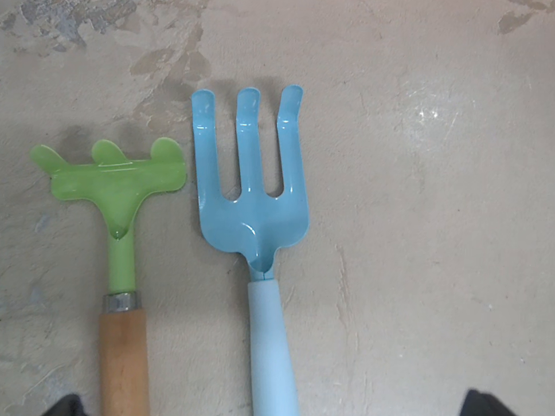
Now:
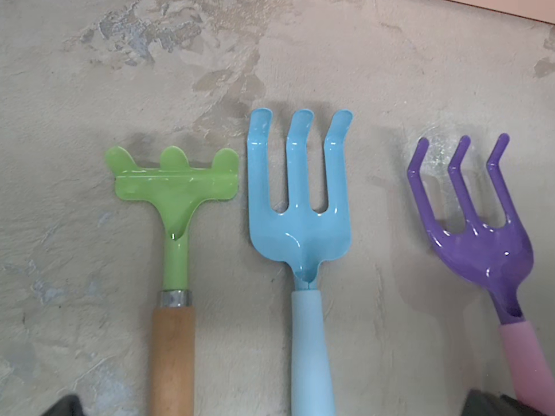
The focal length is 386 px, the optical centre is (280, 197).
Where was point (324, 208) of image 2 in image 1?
[279, 191]
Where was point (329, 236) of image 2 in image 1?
[286, 221]
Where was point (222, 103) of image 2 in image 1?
[164, 86]
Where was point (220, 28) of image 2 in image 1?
[157, 2]
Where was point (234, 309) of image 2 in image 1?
[189, 305]
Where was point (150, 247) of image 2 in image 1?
[94, 248]
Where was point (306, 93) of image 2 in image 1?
[255, 68]
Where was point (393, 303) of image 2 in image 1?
[357, 284]
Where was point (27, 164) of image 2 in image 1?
out of view
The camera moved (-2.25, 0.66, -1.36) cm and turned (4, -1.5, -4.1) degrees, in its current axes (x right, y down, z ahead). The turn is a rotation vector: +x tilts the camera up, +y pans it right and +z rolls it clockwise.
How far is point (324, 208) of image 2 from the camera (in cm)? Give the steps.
In image 1: (279, 191)
Lens distortion: small
Corrected for the turn = (279, 191) rotated by (-4, 1.5, 4.1) degrees = (289, 218)
Parallax in x = 289 - 324 = -35 px
Pixels from centre = 289 - 280 = 9 px
Depth = (focal length × move right - pixels from centre × move ahead) / parallax = (386 × (-2.25) - 9 × (-1.36)) / (-35) = (-868.5 - (-12.24)) / (-35) = -856.26 / (-35) = 24.5 cm
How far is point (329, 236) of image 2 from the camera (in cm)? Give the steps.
In image 1: (286, 221)
Lens distortion: small
Corrected for the turn = (286, 221) rotated by (-4, 1.5, 4.1) degrees = (293, 249)
Parallax in x = 293 - 329 = -36 px
Pixels from centre = 293 - 280 = 13 px
Depth = (focal length × move right - pixels from centre × move ahead) / parallax = (386 × (-2.25) - 13 × (-1.36)) / (-36) = (-868.5 - (-17.68)) / (-36) = -850.82 / (-36) = 23.6 cm
